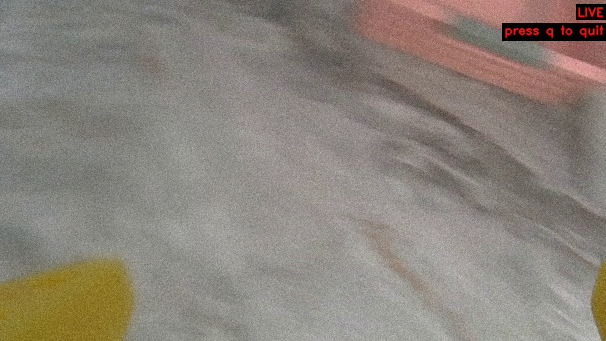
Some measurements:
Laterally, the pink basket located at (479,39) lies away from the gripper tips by 8.1cm right.
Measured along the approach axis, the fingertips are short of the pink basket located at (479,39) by 24.0cm.
